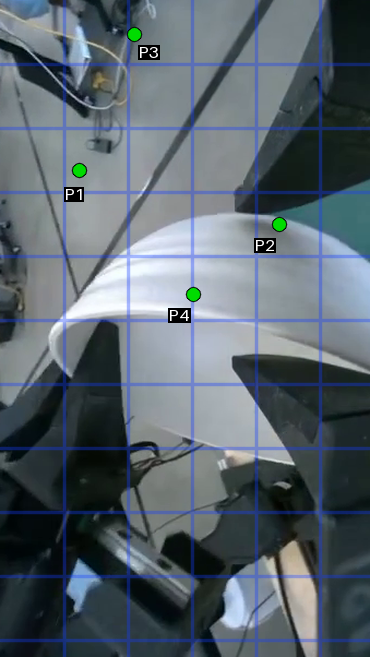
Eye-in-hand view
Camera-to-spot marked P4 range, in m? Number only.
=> 0.09
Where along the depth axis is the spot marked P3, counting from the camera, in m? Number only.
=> 2.25
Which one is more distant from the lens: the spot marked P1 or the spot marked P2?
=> spot marked P1
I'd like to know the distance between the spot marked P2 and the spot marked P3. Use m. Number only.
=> 2.90
